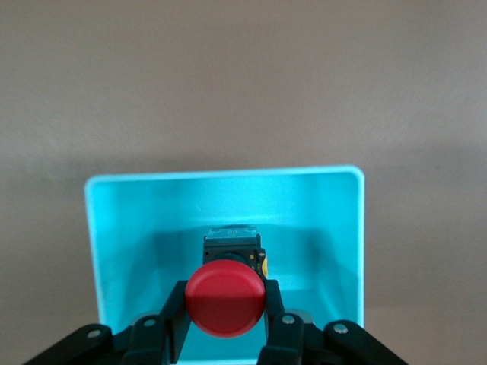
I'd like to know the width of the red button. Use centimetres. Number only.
3.7
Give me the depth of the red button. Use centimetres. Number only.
13.4
